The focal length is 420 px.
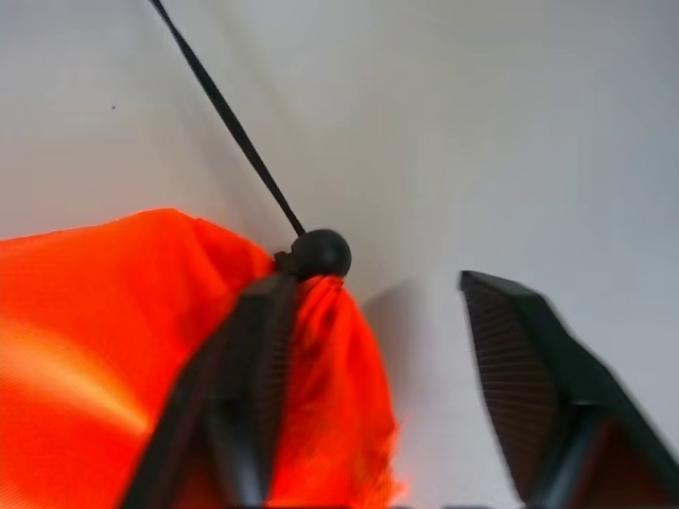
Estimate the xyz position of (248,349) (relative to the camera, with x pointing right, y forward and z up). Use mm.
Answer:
(-15, 68, -15)

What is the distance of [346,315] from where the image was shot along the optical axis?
0.346 ft

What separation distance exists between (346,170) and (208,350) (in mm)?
77

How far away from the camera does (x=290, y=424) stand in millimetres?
84

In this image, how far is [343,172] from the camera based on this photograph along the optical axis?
128 mm

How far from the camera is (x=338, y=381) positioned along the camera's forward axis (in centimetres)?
9.2

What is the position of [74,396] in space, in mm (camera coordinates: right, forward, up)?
(-53, 84, -28)

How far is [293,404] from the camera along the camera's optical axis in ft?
0.286

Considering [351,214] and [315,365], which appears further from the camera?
[351,214]

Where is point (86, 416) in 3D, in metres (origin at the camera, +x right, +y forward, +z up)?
(-0.051, 0.084, -0.032)

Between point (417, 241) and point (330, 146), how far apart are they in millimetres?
41

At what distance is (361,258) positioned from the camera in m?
0.115

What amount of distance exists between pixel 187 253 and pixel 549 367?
0.272ft

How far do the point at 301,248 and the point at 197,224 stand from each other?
2.8 cm

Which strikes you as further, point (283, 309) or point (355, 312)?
point (355, 312)

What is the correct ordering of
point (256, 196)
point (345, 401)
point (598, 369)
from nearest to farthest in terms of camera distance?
point (598, 369) → point (345, 401) → point (256, 196)

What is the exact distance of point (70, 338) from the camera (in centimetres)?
8.5

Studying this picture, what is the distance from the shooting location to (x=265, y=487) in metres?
0.070

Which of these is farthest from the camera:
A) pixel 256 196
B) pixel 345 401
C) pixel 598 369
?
pixel 256 196

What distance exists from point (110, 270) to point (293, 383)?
0.048m

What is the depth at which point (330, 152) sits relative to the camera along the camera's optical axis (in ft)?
0.430

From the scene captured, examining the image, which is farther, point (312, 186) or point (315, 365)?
point (312, 186)

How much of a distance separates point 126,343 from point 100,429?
0.058 ft
